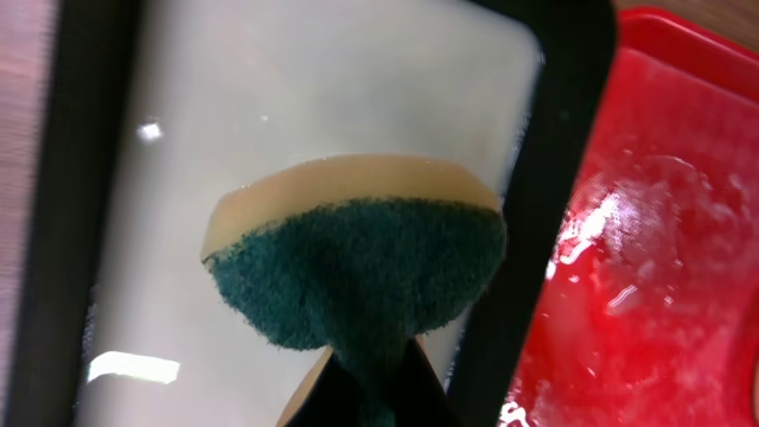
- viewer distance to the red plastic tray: 23.6 centimetres.
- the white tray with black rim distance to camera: 15.1 centimetres.
